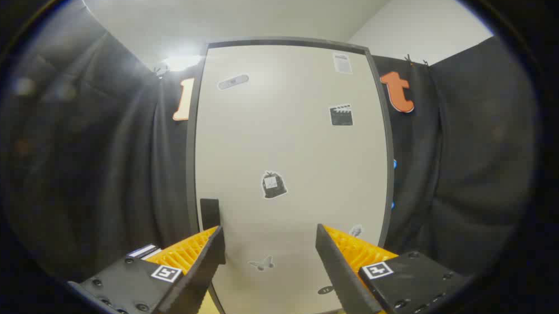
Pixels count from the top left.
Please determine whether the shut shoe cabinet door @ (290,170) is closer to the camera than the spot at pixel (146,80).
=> yes
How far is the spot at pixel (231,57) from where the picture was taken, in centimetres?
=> approx. 30.3 centimetres
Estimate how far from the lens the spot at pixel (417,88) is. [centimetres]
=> approx. 77.8 centimetres
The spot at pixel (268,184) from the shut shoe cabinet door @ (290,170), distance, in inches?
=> approx. 1.8 inches
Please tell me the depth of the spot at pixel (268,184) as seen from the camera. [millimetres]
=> approx. 287 millimetres
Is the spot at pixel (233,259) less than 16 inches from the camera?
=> yes
